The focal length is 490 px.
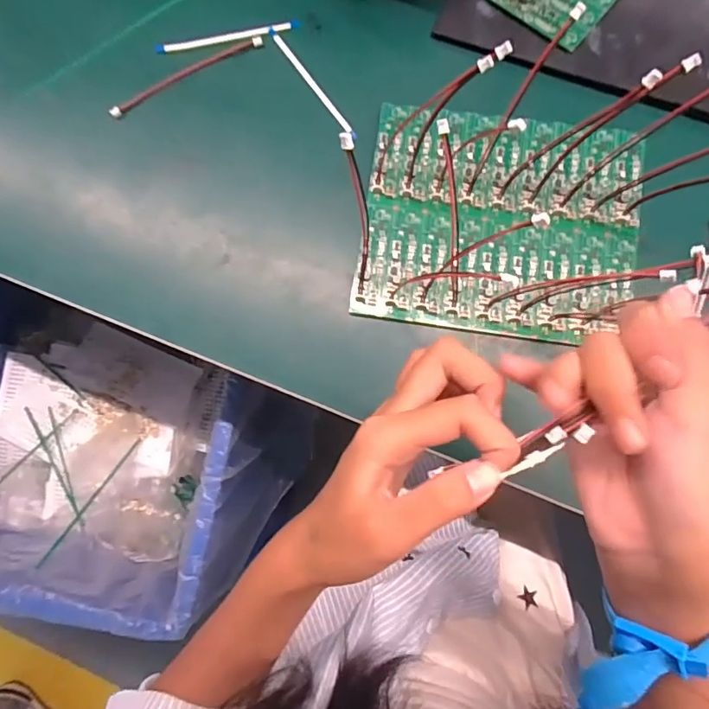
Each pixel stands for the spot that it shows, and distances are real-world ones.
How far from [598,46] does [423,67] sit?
0.132 meters

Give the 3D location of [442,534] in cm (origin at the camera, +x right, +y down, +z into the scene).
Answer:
(8.1, 16.7, 45.8)

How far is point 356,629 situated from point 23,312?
1.992ft

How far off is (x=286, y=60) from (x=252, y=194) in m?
0.113

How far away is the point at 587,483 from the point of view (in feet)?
0.728

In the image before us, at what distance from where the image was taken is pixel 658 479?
0.634 ft

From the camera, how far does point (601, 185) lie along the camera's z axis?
36.2cm

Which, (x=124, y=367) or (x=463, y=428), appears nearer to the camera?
(x=463, y=428)

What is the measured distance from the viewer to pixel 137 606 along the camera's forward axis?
0.493 meters

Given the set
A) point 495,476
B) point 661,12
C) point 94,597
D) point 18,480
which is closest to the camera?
point 495,476

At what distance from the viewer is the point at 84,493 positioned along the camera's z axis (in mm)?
617

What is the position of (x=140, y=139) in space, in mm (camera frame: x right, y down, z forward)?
(-169, -170, 390)

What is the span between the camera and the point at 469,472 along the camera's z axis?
193 millimetres

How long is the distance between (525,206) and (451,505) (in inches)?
10.04

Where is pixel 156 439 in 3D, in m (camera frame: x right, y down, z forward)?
(-0.259, 0.112, 0.648)

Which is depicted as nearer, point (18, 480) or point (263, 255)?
point (263, 255)

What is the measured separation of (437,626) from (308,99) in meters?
0.444

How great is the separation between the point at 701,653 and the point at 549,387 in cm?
14.7

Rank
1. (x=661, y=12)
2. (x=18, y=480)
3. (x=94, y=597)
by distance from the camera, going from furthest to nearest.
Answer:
(x=18, y=480) → (x=94, y=597) → (x=661, y=12)

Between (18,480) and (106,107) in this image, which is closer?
(106,107)

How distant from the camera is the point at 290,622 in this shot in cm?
26.1

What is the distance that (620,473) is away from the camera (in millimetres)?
213

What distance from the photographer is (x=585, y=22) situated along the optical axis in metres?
0.376
